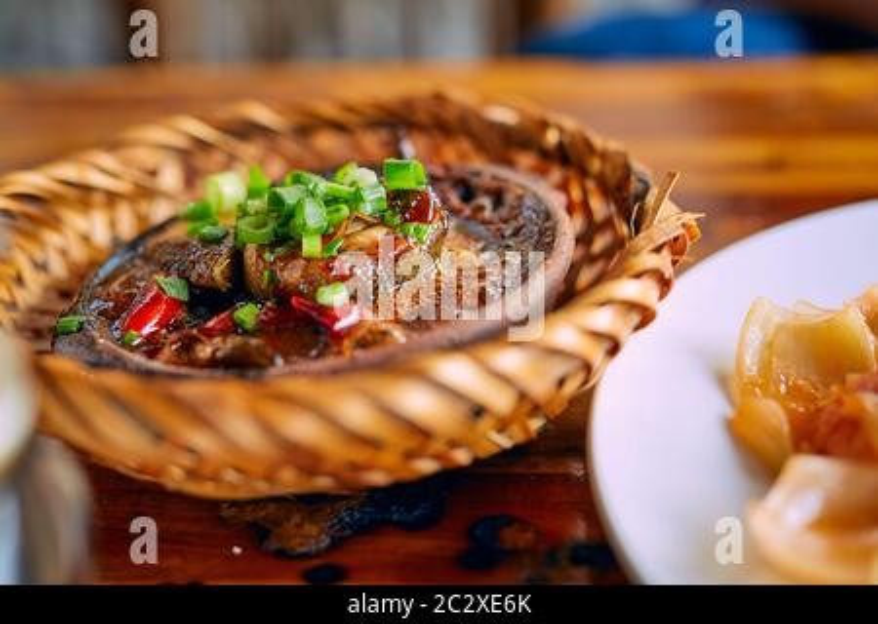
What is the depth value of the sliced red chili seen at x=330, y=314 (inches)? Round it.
20 inches
